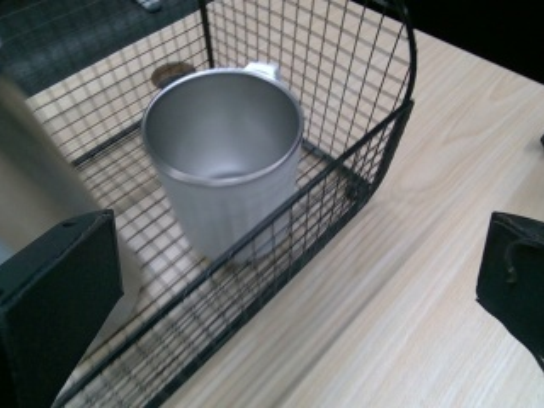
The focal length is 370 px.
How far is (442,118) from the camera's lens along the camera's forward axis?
1.166 feet

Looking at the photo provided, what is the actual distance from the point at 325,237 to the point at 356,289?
4.3 cm

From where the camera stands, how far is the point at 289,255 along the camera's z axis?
26.5 centimetres

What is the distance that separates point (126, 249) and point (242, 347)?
10.0cm

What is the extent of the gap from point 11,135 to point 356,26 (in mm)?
423

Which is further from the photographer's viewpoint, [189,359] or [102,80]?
[102,80]

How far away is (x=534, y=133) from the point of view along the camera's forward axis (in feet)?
1.132

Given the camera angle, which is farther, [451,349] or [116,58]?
[116,58]

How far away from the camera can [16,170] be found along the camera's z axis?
0.417 feet

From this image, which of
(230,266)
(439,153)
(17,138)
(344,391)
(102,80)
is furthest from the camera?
(102,80)

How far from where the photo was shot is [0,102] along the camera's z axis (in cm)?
12.0

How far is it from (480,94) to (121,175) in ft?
1.170

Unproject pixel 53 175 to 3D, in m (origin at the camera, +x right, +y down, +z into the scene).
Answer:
(-0.089, -0.011, 0.147)

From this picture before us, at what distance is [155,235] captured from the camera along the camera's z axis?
0.929 feet

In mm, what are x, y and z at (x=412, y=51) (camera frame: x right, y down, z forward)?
(77, -84, 203)

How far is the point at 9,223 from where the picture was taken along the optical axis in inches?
5.12

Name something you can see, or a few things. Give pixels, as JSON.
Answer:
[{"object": "steel mug", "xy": [223, 157]}]

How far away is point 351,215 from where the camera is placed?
290 mm
